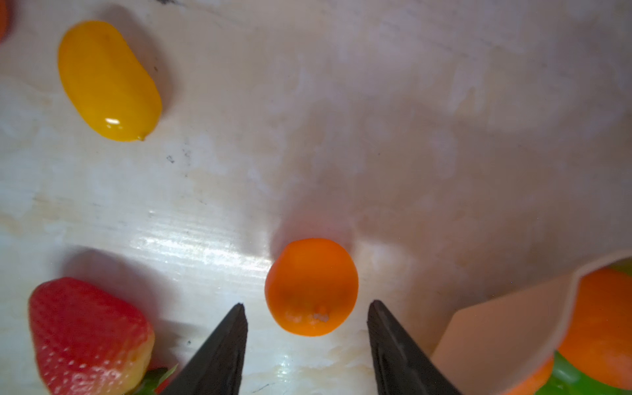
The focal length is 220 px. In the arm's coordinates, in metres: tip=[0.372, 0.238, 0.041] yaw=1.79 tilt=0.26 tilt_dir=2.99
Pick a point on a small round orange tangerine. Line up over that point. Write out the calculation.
Small round orange tangerine: pixel (312, 275)
Where the gripper would land: (309, 317)
Offset right in the picture: about 0.002 m
Offset up in the picture: about 0.016 m
Picture right, in the arm's axes = (cos(yaw), sin(yaw)) = (cos(1.79), sin(1.79)) = (-0.217, 0.976)
Picture up, in the arm's axes = (-sin(yaw), cos(yaw)) = (-0.976, -0.217)
Move = offset right * picture right + offset up * picture up = 0.002 * (-0.217, 0.976) + 0.016 * (-0.976, -0.217) = (-0.016, -0.002) m
Goal = tip + move = (0.372, 0.238) + (-0.016, -0.002) = (0.356, 0.236) m
Length of the move = sqrt((-0.016)^2 + (-0.002)^2) = 0.016 m
Lined up before the move (within 0.02 m)? 0.016 < 0.02, so yes
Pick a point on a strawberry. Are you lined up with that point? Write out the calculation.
Strawberry: pixel (91, 332)
Where the gripper would land: (309, 317)
Offset right in the picture: about -0.094 m
Offset up in the picture: about -0.006 m
Picture right, in the arm's axes = (cos(yaw), sin(yaw)) = (cos(1.79), sin(1.79)) = (-0.217, 0.976)
Picture up, in the arm's axes = (-sin(yaw), cos(yaw)) = (-0.976, -0.217)
Move = offset right * picture right + offset up * picture up = -0.094 * (-0.217, 0.976) + (-0.006) * (-0.976, -0.217) = (0.026, -0.090) m
Goal = tip + move = (0.372, 0.238) + (0.026, -0.090) = (0.398, 0.148) m
Length of the move = sqrt(0.026^2 + (-0.090)^2) = 0.094 m
Lined up (within 0.02 m)? 0.094 >= 0.02, so no
